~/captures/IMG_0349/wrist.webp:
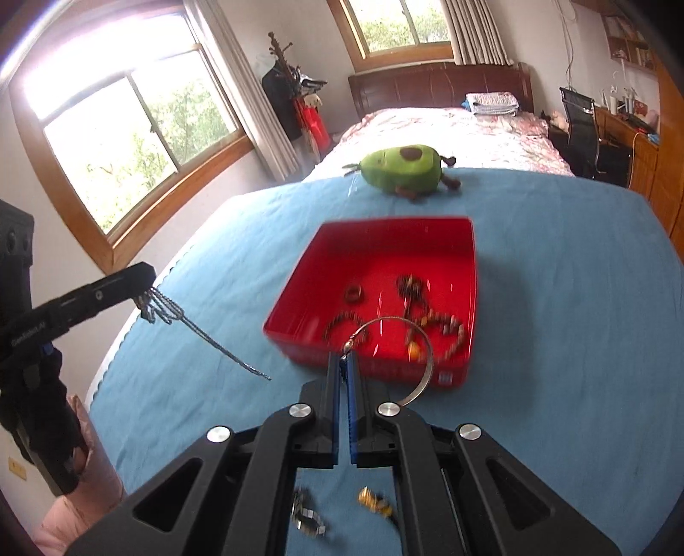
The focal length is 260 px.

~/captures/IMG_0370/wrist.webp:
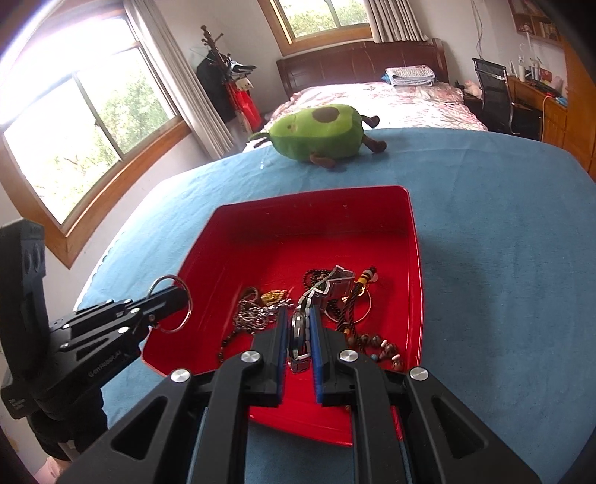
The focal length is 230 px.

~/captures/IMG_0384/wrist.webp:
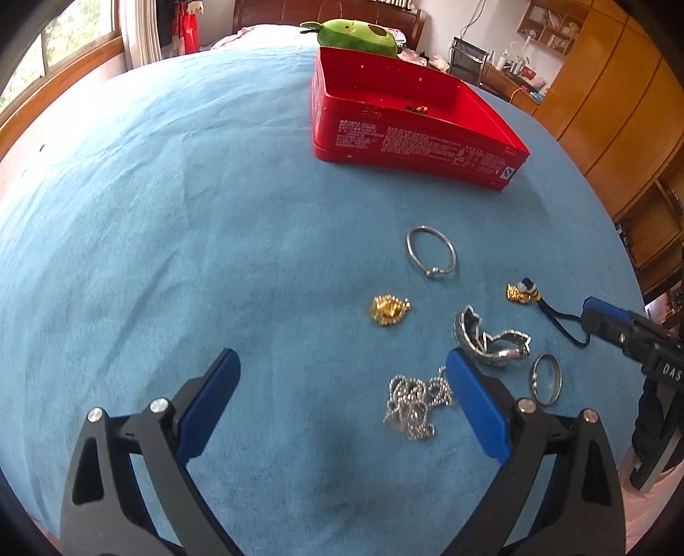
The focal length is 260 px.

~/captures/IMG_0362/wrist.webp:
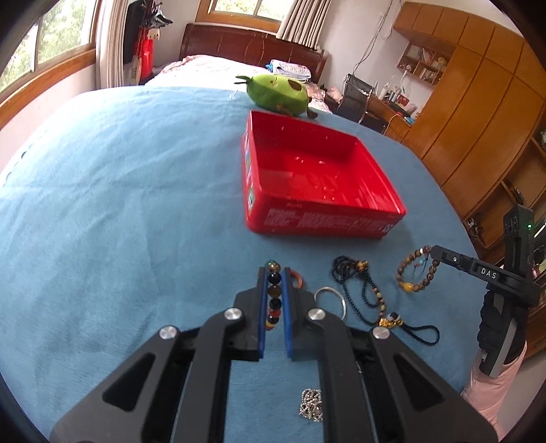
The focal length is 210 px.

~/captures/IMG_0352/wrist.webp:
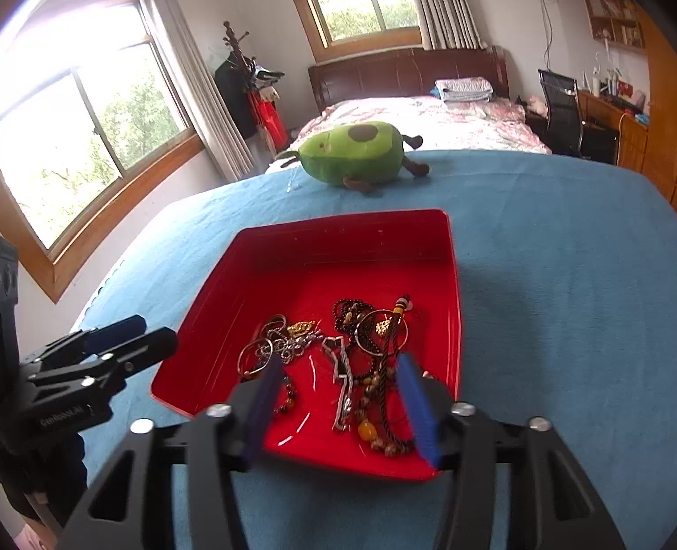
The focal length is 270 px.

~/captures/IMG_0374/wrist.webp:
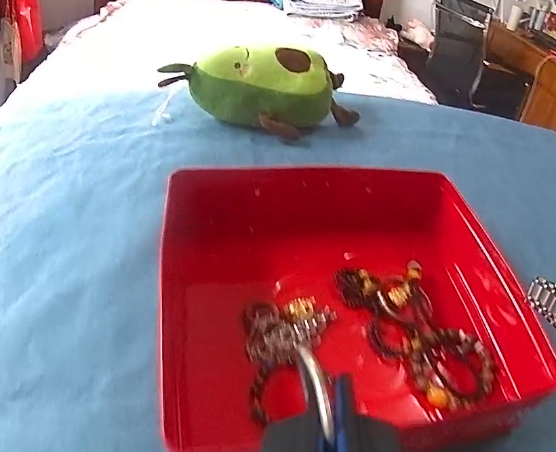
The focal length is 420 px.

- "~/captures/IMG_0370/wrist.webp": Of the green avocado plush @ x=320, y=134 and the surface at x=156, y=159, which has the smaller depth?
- The green avocado plush @ x=320, y=134 is closest.
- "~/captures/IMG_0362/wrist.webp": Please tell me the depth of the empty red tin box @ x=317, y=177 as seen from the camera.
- Approximately 39.1 cm.
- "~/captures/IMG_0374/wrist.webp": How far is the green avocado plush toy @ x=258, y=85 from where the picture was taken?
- Depth: 48.9 cm.
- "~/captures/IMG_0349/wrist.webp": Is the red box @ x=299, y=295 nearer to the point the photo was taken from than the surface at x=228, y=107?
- Yes.
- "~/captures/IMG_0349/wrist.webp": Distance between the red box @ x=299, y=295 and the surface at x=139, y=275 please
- I get 28.2 cm.
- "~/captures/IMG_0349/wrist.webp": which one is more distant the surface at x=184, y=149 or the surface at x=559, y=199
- I think the surface at x=184, y=149.
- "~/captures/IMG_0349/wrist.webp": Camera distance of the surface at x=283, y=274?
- Looks like 50.6 cm.
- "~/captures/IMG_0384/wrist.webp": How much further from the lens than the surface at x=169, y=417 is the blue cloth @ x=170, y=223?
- Approximately 11.6 cm.
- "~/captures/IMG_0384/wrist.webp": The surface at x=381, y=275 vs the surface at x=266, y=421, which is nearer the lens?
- the surface at x=266, y=421
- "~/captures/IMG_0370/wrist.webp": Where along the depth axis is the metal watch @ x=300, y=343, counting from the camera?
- I'd estimate 10.5 cm.
